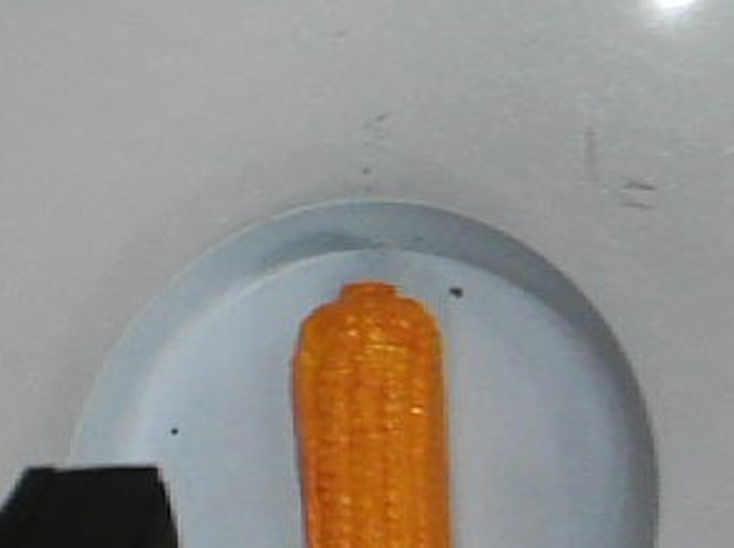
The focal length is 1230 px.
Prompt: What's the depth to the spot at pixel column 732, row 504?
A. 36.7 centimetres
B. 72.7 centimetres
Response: A. 36.7 centimetres

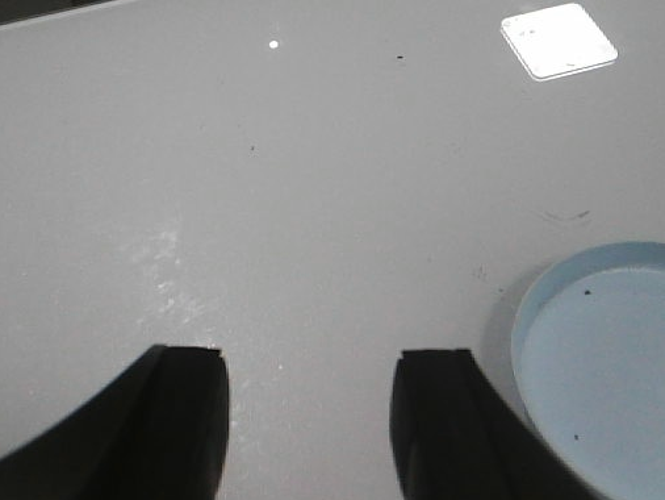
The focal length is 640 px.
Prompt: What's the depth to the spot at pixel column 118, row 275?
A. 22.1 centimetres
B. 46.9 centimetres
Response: B. 46.9 centimetres

